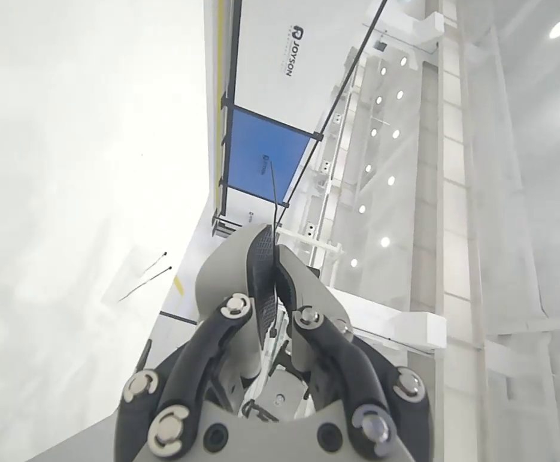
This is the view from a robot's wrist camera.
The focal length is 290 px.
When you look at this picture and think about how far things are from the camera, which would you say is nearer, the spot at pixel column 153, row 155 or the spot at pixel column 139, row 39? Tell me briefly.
The spot at pixel column 139, row 39 is closer.
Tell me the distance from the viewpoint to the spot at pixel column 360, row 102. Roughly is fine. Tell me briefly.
Somewhere near 6.78 meters.
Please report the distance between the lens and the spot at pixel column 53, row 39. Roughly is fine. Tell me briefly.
0.18 meters or so.
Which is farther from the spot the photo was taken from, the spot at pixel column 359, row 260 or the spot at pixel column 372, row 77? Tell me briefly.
The spot at pixel column 372, row 77 is the farther one.
